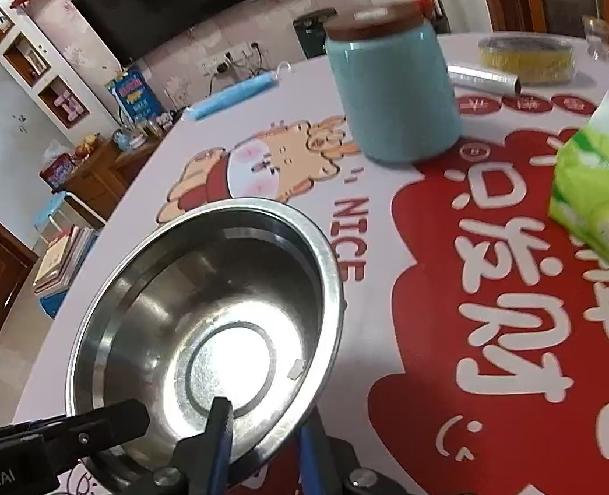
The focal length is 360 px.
the plastic roll located at (483, 79) range from camera (centimeters):
36
d(the spot at pixel (467, 364), the plastic roll located at (483, 79)) (centimeters):
34
straight-line distance the spot at pixel (513, 490) to the spot at pixel (141, 133) (centimeters):
236
the spot at pixel (447, 332) distance from the spot at pixel (360, 221) (centimeters):
12
nearest to cam (the spot at pixel (500, 346)|the spot at pixel (513, 490)):
spot at pixel (513, 490)
camera depth of the spot at pixel (467, 364) (centimeters):
19
camera proximity the spot at pixel (447, 332) vs the spot at pixel (360, 221):
spot at pixel (447, 332)
